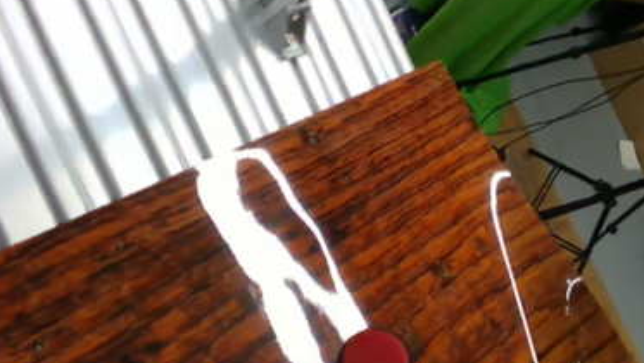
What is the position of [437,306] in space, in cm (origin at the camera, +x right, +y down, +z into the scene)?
(10.4, 11.3, 69.8)

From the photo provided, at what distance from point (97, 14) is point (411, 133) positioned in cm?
30.2

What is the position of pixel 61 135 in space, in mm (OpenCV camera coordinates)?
(-177, -31, 548)

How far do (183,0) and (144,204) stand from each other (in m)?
0.178

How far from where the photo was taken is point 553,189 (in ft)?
7.561

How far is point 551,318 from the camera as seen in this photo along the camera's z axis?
30.69 inches

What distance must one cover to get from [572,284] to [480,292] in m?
0.119

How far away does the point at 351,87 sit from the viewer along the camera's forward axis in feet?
2.347

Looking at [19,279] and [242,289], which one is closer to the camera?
[19,279]

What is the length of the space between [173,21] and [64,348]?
264 mm

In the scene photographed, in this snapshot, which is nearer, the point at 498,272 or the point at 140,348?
the point at 140,348

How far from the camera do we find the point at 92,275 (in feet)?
1.741

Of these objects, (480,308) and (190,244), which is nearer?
(190,244)

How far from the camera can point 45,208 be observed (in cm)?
52.8

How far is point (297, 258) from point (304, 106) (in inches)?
5.39

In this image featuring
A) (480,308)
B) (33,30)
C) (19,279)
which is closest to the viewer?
(19,279)

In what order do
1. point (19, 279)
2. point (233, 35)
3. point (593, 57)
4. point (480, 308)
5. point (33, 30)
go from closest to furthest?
point (19, 279) → point (33, 30) → point (233, 35) → point (480, 308) → point (593, 57)

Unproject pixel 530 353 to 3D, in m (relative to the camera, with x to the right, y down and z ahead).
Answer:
(0.204, 0.168, 0.750)

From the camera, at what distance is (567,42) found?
7.838 ft

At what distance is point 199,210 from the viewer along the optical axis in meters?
0.589

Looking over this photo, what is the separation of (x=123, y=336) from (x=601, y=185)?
1.685 metres

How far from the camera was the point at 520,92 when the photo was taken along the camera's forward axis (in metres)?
2.379

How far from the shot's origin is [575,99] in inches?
100.46
